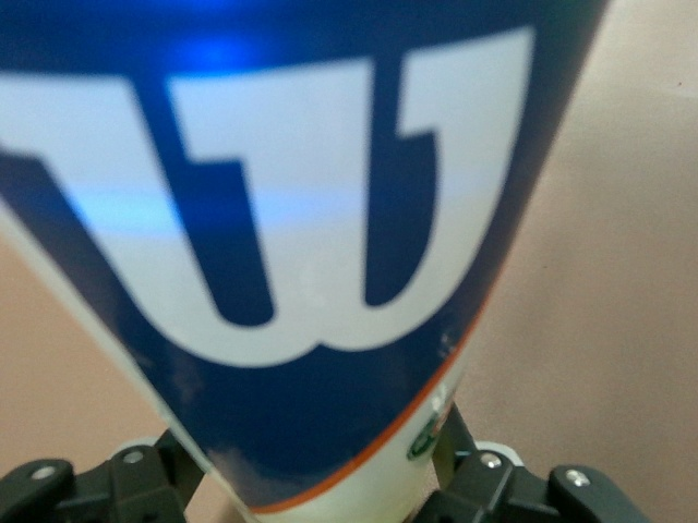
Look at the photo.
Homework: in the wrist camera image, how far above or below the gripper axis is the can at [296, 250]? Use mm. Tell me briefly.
Just 73 mm up.
